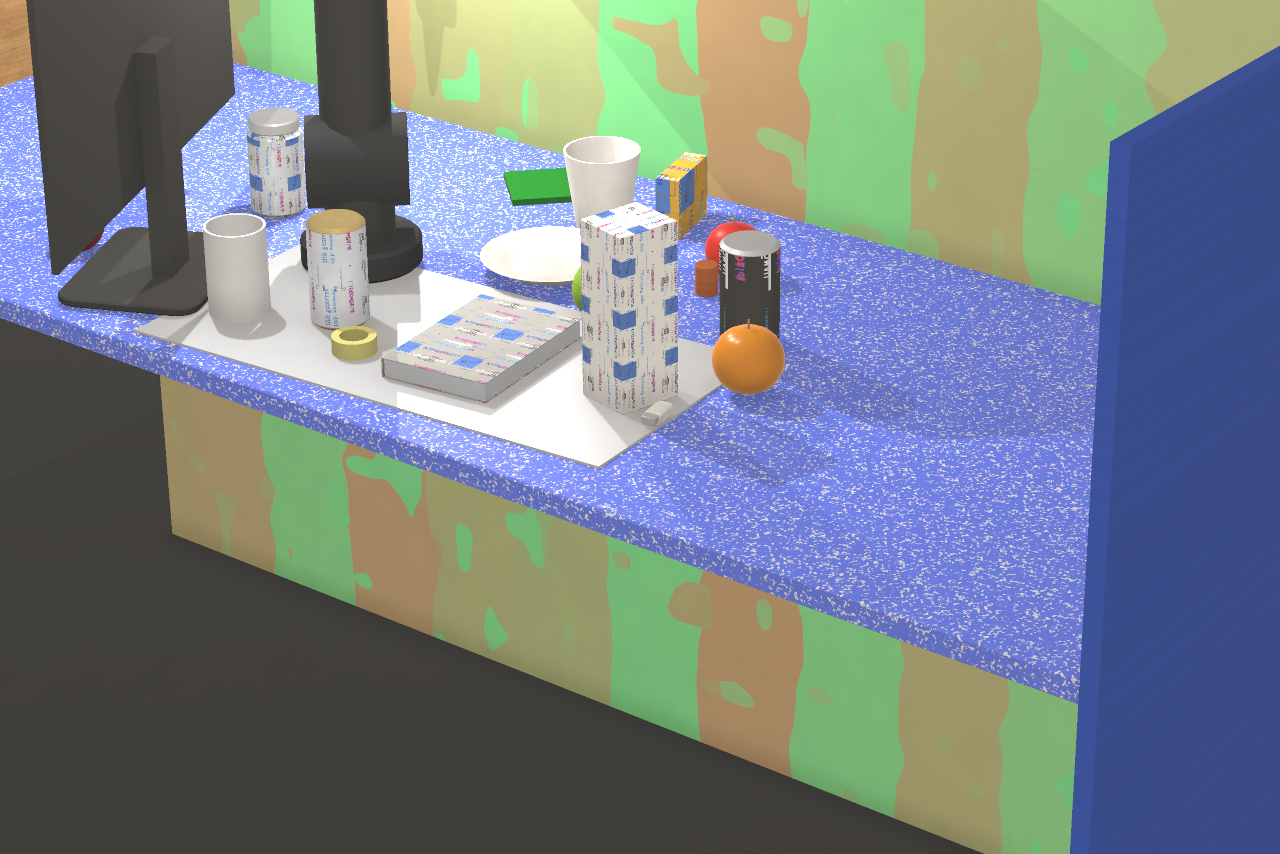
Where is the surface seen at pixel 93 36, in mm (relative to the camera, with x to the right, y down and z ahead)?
(-587, -419, 3590)

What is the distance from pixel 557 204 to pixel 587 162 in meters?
0.147

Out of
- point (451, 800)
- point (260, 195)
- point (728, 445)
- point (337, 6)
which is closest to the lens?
point (728, 445)

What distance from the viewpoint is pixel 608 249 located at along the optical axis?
3.443 m

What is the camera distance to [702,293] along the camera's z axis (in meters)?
3.787

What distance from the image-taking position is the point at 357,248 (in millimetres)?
3673

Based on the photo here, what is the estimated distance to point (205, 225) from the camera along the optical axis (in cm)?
371.7

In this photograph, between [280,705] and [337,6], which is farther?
[280,705]

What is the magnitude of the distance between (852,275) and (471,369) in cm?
52.1

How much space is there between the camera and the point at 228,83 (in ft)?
13.192

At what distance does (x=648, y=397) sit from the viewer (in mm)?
3523

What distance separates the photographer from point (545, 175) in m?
4.107

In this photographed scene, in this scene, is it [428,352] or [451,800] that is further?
[451,800]

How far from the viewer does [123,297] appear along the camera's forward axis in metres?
3.771

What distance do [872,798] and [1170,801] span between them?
1096mm

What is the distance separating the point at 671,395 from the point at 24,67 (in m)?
3.437

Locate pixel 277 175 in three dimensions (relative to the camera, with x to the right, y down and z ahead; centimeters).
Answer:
(-43.2, -29.9, 398.0)
